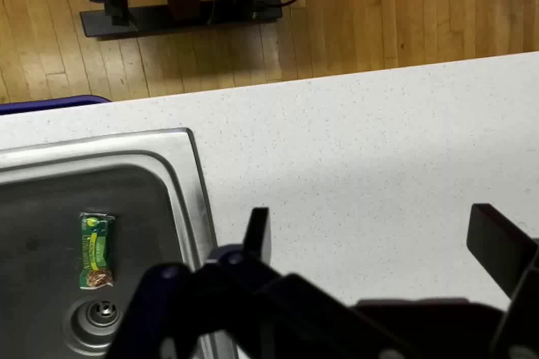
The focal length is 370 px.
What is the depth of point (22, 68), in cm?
114.6
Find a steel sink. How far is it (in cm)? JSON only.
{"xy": [174, 146], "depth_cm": 48.1}
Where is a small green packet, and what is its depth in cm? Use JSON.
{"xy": [95, 250], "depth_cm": 58.6}
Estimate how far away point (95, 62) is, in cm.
119.2
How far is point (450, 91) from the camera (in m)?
0.57
